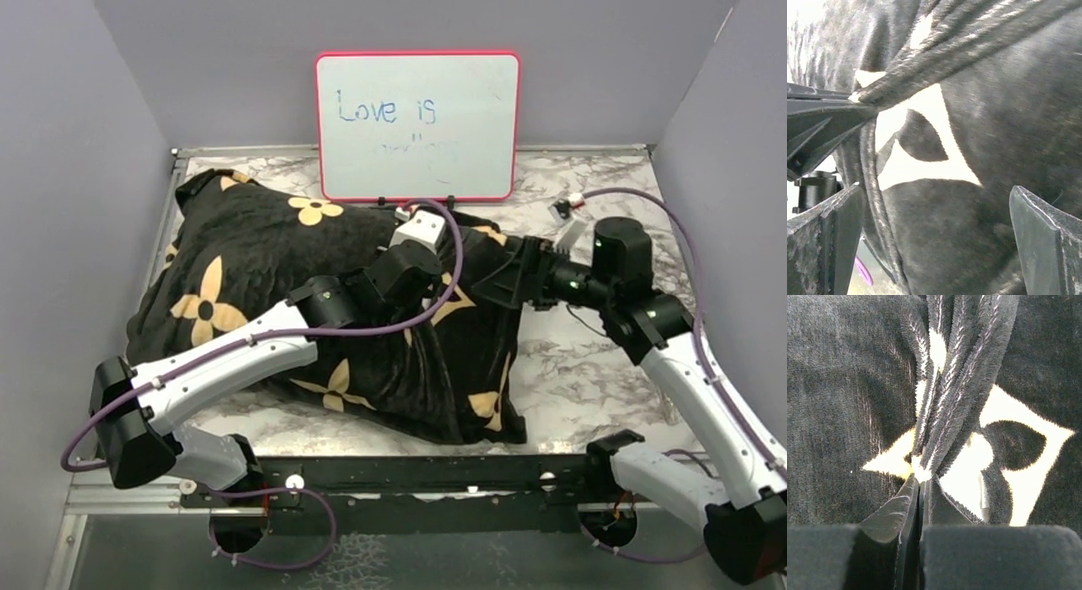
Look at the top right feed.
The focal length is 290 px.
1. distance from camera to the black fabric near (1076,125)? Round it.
0.16 m
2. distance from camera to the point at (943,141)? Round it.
0.20 m
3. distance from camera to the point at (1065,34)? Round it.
0.15 m
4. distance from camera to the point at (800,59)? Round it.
0.34 m
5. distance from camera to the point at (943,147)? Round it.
0.20 m
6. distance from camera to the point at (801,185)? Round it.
0.52 m
